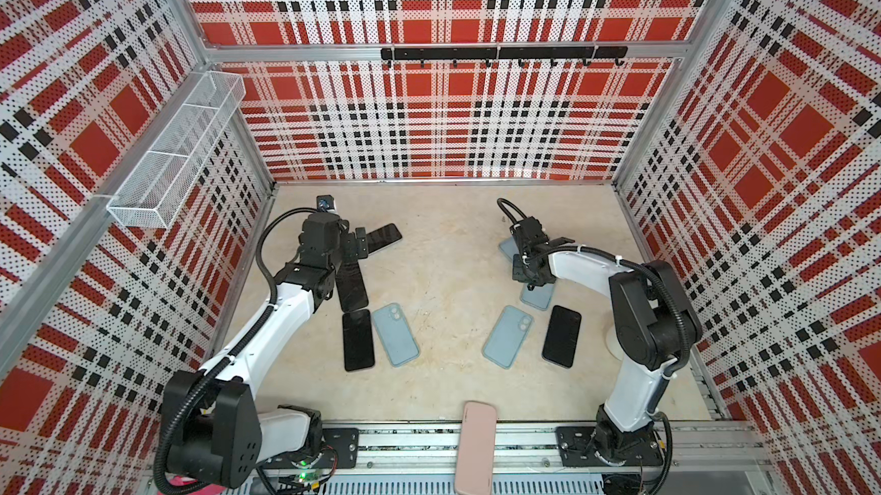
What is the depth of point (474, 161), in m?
1.247
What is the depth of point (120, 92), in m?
0.678
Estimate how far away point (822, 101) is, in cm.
62.9
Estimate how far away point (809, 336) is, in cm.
65.3
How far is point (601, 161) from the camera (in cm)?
121.3
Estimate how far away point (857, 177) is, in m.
0.578
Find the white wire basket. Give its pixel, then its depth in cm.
(144, 197), 68.7 cm
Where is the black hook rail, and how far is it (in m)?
(417, 53), 0.894 m
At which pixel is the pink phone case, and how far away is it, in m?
(475, 461), 0.718 m
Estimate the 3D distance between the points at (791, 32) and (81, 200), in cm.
127.4
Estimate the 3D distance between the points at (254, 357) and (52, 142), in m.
0.466
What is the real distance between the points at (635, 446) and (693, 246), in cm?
52.0
